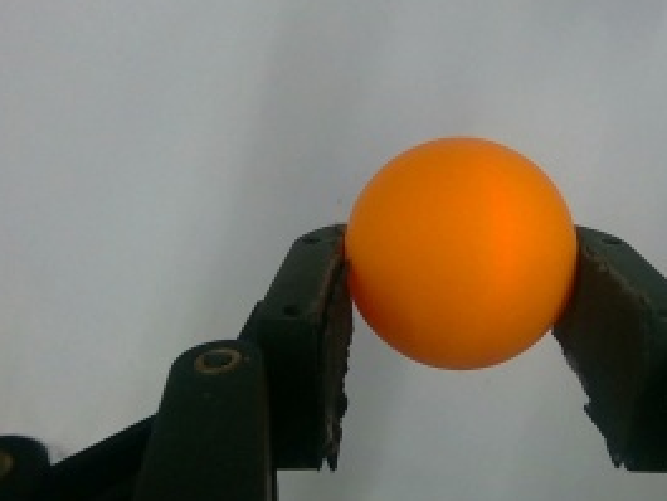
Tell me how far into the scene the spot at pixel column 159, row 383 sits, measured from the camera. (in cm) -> roughly 28.1 cm
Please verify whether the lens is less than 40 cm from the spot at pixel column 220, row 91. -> yep
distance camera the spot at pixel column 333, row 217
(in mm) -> roughly 264 mm
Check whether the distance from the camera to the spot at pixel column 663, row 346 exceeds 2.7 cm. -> yep
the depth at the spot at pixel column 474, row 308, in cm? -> roughly 7.3 cm
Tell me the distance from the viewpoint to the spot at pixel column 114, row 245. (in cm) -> roughly 29.5 cm
